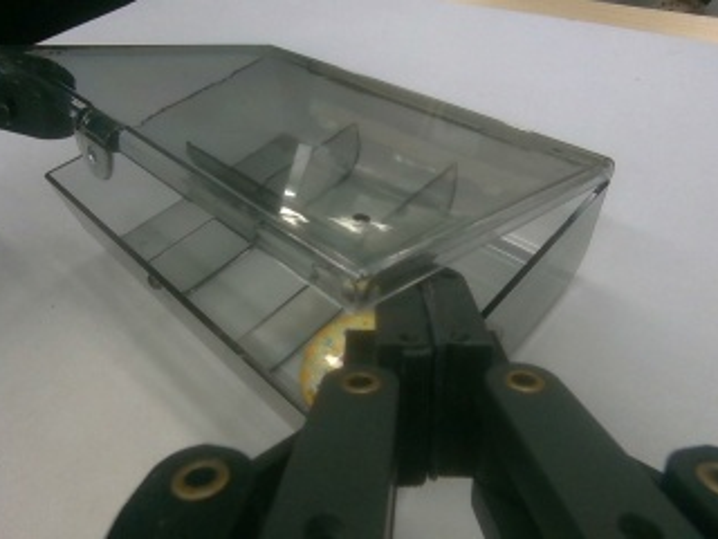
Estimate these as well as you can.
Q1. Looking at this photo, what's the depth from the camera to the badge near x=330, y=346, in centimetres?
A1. 17.1

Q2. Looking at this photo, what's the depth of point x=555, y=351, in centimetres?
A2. 16.8

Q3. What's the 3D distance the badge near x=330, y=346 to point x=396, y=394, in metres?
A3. 0.105

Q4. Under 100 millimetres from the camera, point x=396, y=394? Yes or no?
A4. Yes

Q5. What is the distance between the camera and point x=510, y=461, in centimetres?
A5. 6.1

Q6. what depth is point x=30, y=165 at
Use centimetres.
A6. 29.8

